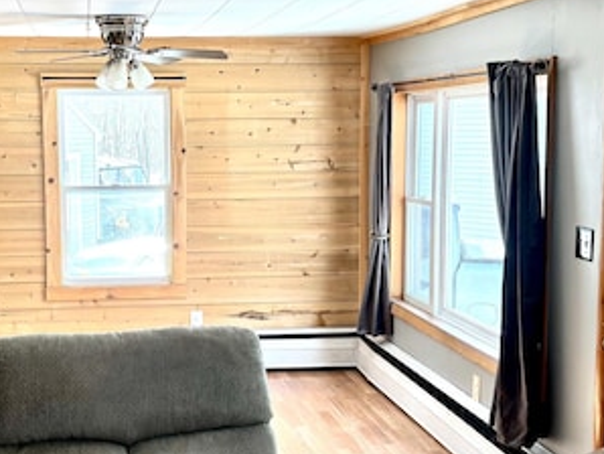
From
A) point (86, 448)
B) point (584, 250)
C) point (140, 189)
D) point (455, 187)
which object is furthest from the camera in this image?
point (140, 189)

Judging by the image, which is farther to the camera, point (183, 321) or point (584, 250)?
point (183, 321)

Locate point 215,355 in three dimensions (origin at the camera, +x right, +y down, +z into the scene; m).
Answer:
(-0.30, 0.44, 3.10)

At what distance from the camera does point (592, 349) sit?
12.9 feet

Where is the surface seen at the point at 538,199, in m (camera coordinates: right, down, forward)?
(1.05, -0.12, 4.26)

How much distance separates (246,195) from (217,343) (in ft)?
11.6

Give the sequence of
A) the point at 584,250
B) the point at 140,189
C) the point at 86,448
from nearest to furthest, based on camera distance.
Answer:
the point at 86,448 < the point at 584,250 < the point at 140,189

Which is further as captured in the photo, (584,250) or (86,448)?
(584,250)

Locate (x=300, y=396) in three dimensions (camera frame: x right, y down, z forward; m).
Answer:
(-0.01, 1.15, 6.17)

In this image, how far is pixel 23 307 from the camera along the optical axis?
6.31m

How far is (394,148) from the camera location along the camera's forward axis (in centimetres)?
619

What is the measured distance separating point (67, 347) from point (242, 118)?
3741 mm

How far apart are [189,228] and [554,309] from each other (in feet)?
9.91

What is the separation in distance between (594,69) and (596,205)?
55cm

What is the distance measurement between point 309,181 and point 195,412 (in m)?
3.79

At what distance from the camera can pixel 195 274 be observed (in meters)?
6.58

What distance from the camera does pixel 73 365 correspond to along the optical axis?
9.69 ft

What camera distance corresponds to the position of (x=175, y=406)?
3.01 metres

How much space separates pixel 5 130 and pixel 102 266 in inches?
47.1

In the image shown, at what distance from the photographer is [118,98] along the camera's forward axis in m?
6.40

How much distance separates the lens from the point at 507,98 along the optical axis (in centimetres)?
440

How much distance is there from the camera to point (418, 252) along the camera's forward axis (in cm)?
613

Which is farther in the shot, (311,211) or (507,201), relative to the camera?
(311,211)
